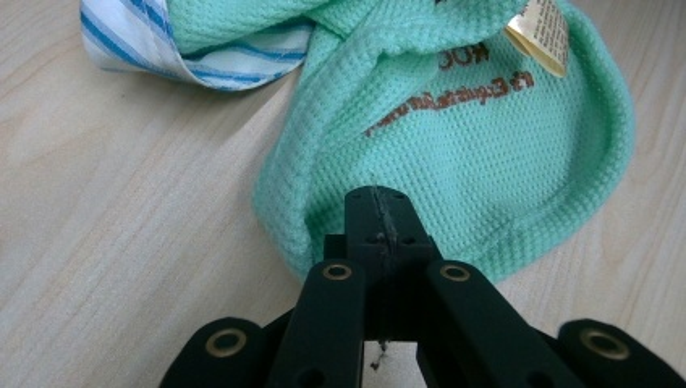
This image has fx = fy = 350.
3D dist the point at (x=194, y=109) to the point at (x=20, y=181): 2.1 inches
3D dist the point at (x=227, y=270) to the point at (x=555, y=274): 4.3 inches
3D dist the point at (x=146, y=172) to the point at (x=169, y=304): 1.6 inches
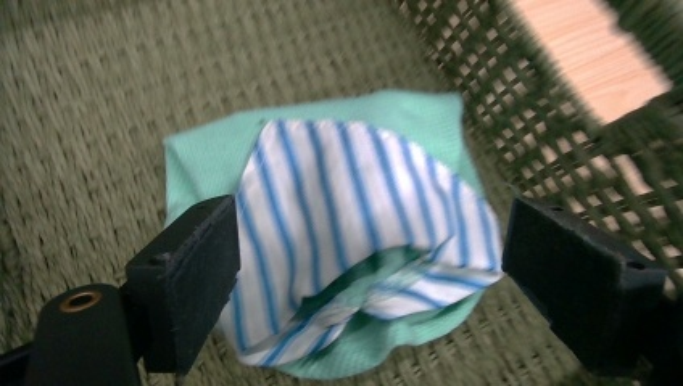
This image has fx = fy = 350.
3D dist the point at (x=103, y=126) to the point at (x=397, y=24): 7.5 inches
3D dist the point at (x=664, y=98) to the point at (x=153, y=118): 9.0 inches
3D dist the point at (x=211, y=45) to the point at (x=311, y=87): 2.7 inches
